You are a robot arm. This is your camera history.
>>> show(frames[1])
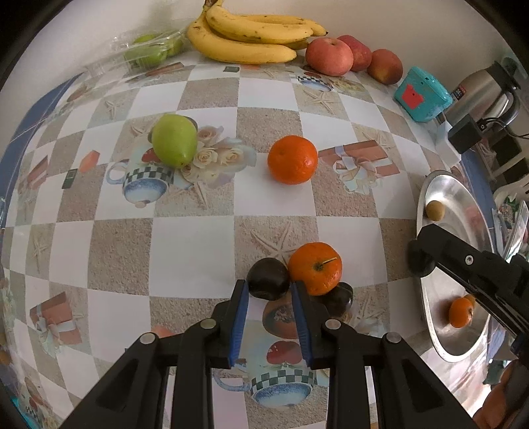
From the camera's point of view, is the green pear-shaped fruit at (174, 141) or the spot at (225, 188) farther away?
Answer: spot at (225, 188)
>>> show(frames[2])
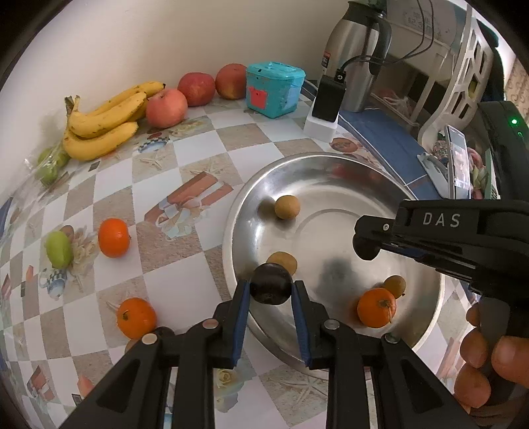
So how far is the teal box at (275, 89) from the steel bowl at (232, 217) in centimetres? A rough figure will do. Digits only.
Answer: 23
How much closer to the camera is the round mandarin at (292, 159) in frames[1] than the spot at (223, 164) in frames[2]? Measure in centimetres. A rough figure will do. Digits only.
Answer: 10
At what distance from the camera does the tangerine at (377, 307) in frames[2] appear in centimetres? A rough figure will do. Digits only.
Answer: 14
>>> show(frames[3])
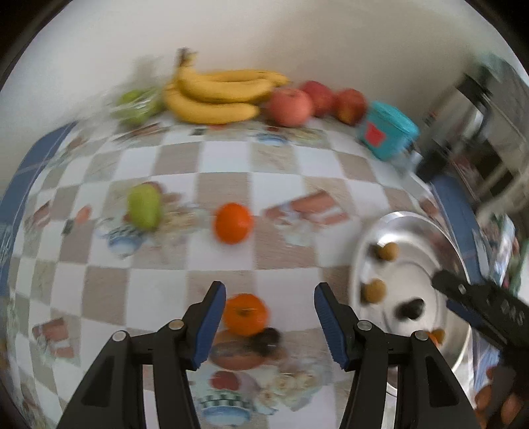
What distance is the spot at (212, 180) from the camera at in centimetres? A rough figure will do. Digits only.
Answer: 23
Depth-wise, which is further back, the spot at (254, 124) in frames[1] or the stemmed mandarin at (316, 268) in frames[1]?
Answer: spot at (254, 124) in frames[1]
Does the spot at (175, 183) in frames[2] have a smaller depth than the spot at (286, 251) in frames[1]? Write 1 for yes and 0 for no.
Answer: 0
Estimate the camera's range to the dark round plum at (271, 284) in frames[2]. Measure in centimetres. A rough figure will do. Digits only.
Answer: 12
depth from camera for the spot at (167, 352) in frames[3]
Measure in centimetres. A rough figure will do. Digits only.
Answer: 6
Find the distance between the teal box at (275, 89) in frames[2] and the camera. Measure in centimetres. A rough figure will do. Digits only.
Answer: 25
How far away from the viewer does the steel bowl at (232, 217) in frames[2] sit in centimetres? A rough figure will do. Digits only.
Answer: 17
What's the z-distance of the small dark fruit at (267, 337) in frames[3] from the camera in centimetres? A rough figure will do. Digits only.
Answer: 15
